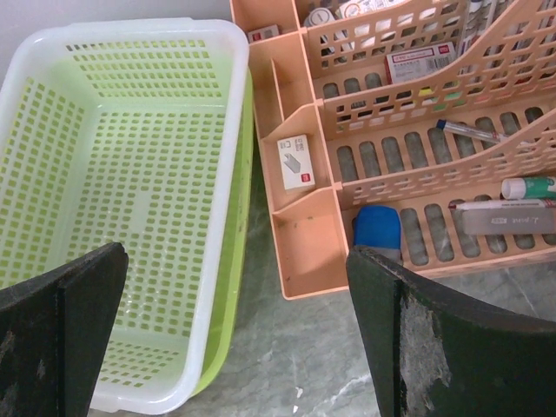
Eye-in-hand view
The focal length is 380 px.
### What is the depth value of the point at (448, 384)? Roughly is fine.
From the lens, the point at (448, 384) is about 8 centimeters away.

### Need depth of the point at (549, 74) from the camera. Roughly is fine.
The point at (549, 74) lies at roughly 37 centimeters from the camera.

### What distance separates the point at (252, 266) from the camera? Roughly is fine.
In camera coordinates, the point at (252, 266) has a depth of 40 centimeters.

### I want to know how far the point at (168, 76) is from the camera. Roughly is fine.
From the viewpoint of this photo, the point at (168, 76) is 42 centimeters away.

